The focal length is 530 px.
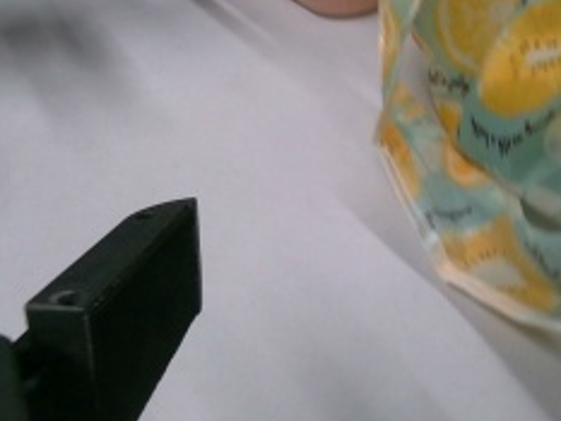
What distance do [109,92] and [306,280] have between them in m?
0.173

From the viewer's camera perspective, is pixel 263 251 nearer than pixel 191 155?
Yes

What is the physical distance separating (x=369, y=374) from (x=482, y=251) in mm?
51

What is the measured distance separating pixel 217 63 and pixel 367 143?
113 mm

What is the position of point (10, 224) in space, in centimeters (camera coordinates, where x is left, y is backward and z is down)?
(11.3, -23.7, 0.6)

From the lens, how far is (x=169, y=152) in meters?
0.245

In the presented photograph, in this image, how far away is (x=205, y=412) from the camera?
159 mm

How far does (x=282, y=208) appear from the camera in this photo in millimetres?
205

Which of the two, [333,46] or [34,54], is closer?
[333,46]

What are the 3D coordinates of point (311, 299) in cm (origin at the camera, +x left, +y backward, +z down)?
(-1.1, -17.5, 2.9)

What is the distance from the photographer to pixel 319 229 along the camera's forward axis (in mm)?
194

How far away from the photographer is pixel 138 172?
24.2 centimetres

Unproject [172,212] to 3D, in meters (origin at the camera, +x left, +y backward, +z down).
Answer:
(0.017, -0.089, 0.000)

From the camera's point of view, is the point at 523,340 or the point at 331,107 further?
the point at 331,107

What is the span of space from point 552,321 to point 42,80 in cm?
29.6

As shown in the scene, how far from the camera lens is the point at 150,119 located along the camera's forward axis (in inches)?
10.54

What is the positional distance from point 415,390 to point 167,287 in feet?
0.305

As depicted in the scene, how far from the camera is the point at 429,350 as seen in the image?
154 mm

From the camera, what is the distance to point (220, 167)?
230mm

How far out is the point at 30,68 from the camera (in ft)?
1.085

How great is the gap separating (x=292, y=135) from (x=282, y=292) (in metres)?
0.081

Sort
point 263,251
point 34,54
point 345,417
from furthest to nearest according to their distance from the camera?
point 34,54, point 263,251, point 345,417

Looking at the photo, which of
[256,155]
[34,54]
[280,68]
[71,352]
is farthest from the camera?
[34,54]
